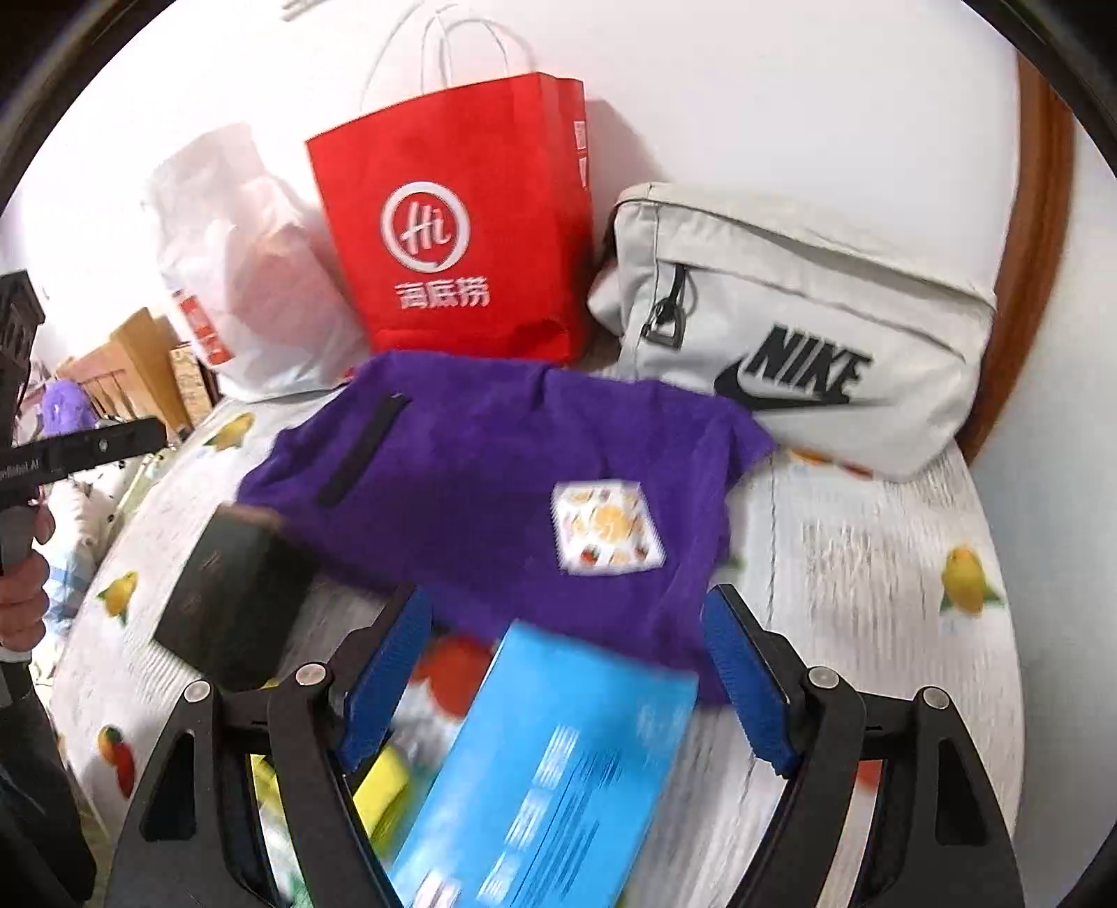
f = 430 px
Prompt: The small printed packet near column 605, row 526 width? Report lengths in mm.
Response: 63

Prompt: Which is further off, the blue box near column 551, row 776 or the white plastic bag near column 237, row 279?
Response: white plastic bag

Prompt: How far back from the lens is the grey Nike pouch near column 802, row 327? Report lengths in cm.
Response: 25.4

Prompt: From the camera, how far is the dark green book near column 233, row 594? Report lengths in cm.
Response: 19.2

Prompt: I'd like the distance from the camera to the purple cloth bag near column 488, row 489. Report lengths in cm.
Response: 30.6

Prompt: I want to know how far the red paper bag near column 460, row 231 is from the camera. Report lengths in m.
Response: 0.301

